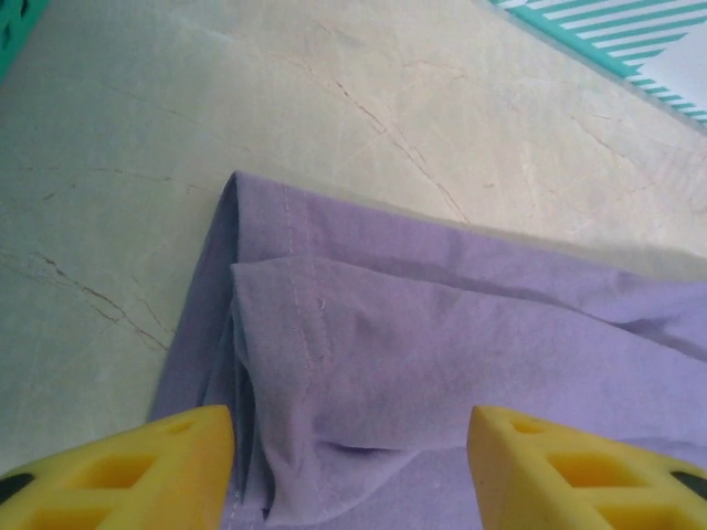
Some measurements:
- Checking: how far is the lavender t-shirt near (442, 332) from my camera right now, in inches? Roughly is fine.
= 5
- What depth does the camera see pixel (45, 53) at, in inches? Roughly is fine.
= 5
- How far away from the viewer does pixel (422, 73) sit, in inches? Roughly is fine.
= 7
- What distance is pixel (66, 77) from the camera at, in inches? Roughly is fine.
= 5
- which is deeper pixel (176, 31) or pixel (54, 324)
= pixel (176, 31)
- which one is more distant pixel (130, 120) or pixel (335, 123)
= pixel (335, 123)
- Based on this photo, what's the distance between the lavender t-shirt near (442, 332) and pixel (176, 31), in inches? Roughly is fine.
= 5
